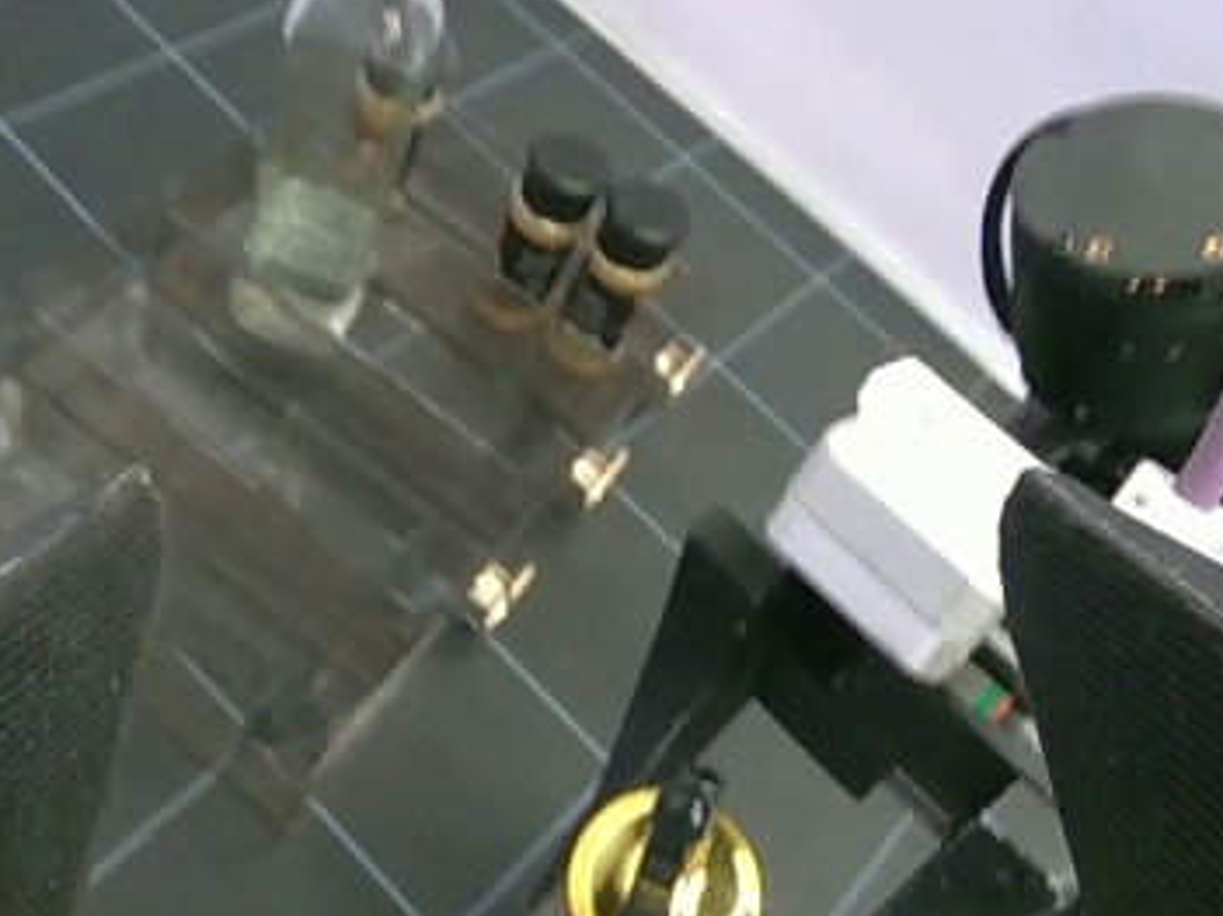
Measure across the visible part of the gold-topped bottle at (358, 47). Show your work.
Real size ≈ 6.4 cm
Endpoints: (287, 32), (444, 67)
Size in pixels = √((444 − 287)² + (67 − 32)²) = 161 px
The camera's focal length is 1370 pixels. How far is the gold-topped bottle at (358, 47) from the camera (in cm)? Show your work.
Depth = focal length × real size / size in pixels = 1370 × 6.4 / 161 = 54.5 cm
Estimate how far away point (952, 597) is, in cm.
22.3
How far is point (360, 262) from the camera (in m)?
0.638
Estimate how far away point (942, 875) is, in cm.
27.3
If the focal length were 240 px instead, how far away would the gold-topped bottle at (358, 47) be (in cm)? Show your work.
Depth = focal length × real size / size in pixels = 240 × 6.4 / 161 = 9.5 cm
